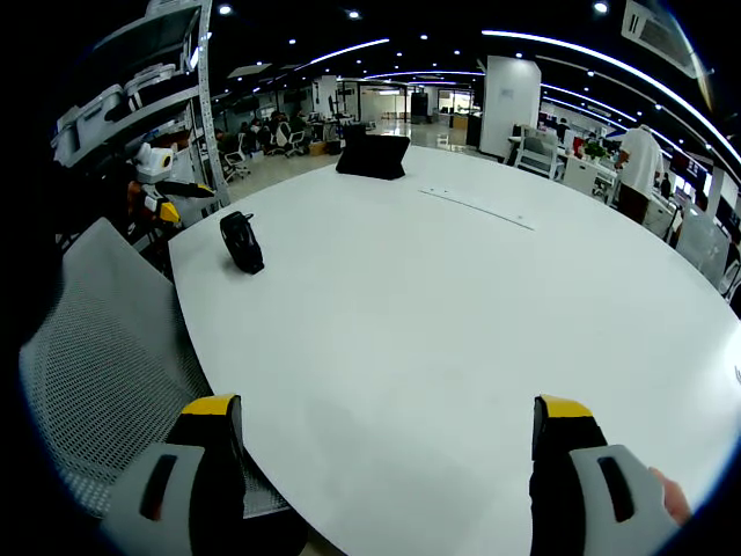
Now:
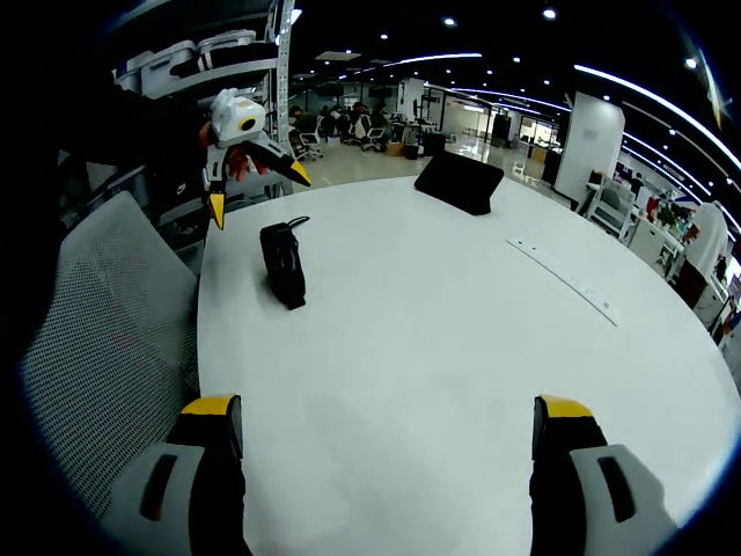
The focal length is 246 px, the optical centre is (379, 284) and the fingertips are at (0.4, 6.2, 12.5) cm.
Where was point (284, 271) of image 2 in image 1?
[244, 246]
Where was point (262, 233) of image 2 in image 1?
[220, 222]
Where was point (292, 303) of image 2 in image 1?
[254, 269]
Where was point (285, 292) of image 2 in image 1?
[247, 263]
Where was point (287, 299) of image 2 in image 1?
[250, 267]
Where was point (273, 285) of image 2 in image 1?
[237, 260]
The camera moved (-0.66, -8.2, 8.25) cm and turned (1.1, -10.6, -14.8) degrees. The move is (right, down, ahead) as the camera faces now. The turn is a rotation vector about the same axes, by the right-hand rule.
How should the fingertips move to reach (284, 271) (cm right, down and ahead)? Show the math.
Same point in image 1: (244, 246)
Lens distortion: too large to triangulate
Depth by eye ~ 28.6 cm
Right of the camera ~ -11.8 cm
Down from the camera ~ -1.6 cm
From the fingertips = (right, down, depth) - fingertips = (-11.8, -1.6, 28.6) - (0.4, 6.2, 12.5) = (-12.2, -7.8, 16.1) cm
Between the fingers? no
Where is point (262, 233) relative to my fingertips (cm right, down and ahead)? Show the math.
Same point in image 1: (220, 222)
Lens distortion: too large to triangulate
Depth by eye ~ 29.2 cm
Right of the camera ~ -15.5 cm
Down from the camera ~ -6.7 cm
From the fingertips = (right, down, depth) - fingertips = (-15.5, -6.7, 29.2) - (0.4, 6.2, 12.5) = (-15.9, -12.9, 16.7) cm
Between the fingers? no
